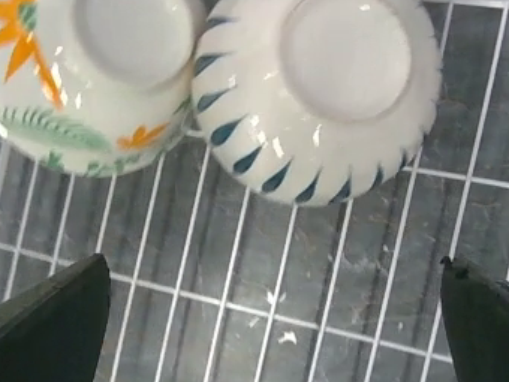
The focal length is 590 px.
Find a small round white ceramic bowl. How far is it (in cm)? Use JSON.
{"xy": [318, 62], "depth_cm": 22.1}
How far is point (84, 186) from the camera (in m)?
0.379
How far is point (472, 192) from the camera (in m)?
0.314
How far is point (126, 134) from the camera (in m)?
0.257
